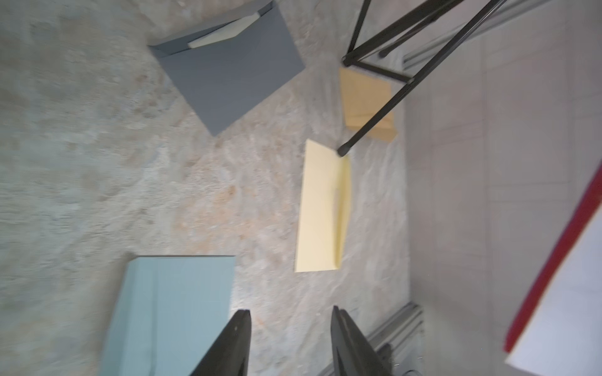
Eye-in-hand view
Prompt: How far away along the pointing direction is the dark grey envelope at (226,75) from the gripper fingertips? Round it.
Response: 26 cm

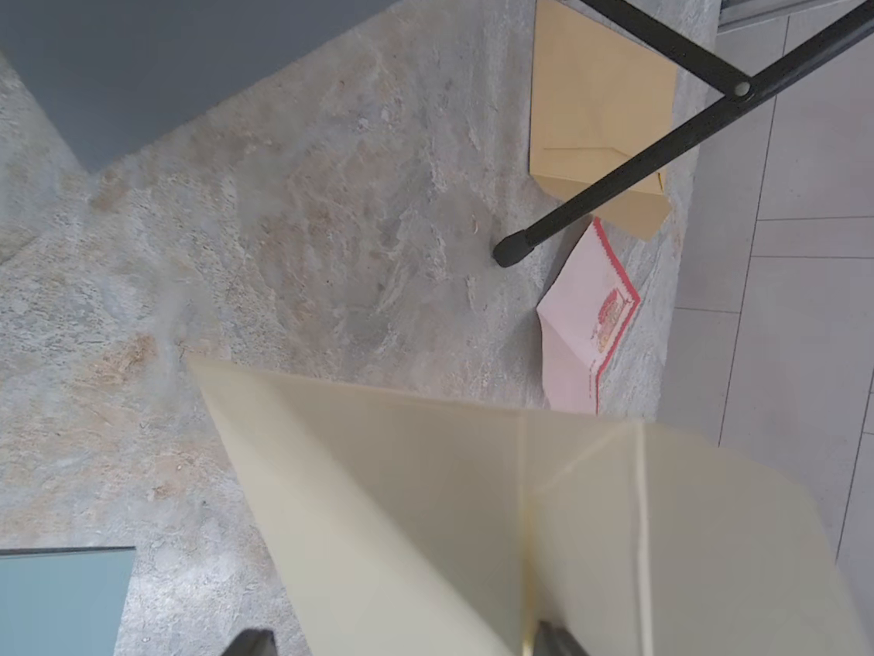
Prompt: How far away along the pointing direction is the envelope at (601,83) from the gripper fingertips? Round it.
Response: 40 cm

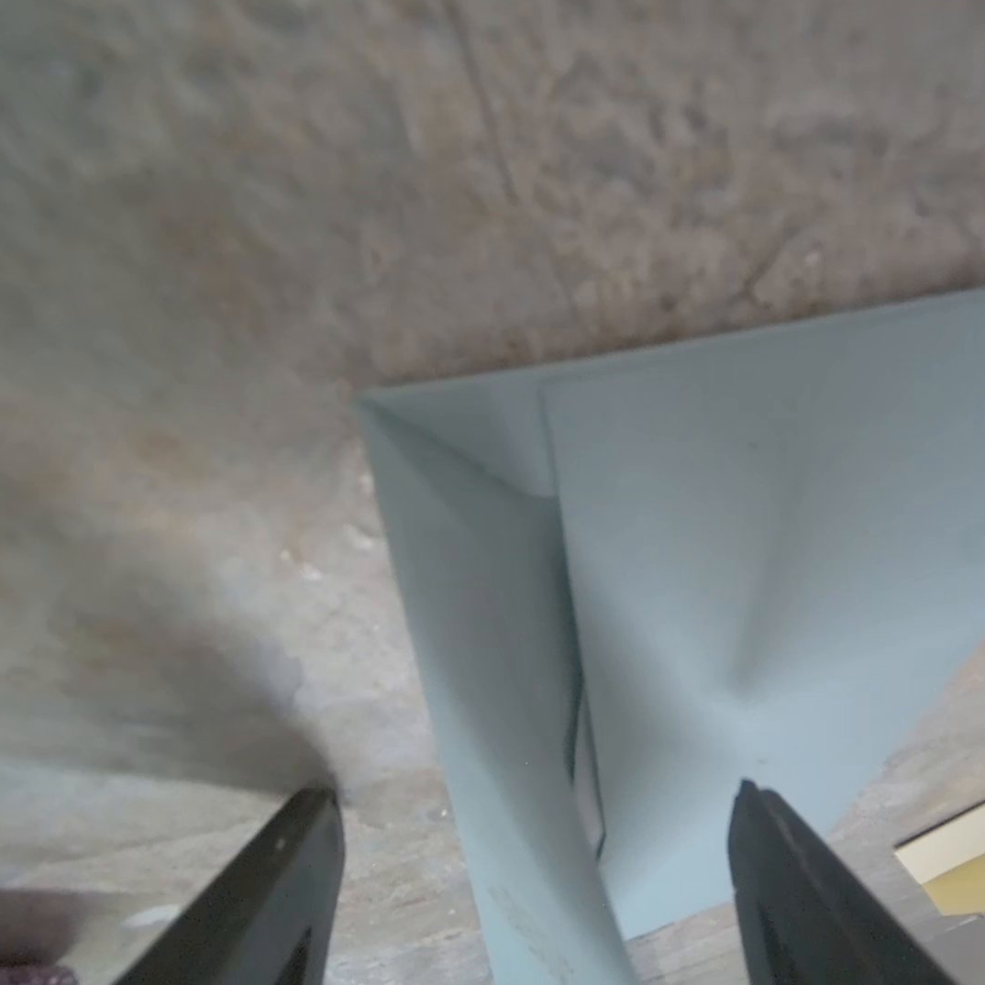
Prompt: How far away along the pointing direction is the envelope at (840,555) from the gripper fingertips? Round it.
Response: 1 cm

